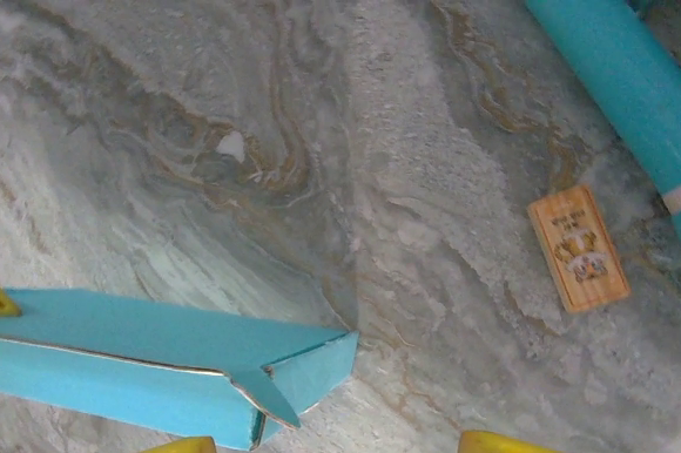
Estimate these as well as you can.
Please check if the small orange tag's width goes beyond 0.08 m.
Nope

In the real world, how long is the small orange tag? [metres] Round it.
It's 0.06 m long.

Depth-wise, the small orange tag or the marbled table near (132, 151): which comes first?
The small orange tag sits closer.

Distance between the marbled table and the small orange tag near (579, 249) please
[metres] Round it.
0.29 m or so.

